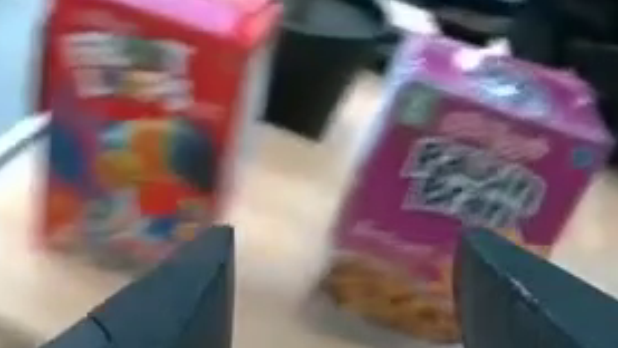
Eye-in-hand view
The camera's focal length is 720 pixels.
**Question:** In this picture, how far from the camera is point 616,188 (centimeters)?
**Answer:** 56.7 centimeters

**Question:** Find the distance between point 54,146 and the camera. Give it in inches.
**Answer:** 10.8 inches

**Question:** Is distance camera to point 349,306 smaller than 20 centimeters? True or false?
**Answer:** false

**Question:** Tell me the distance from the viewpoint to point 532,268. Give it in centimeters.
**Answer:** 9.1 centimeters

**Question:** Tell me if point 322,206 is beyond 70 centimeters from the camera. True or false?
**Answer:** false

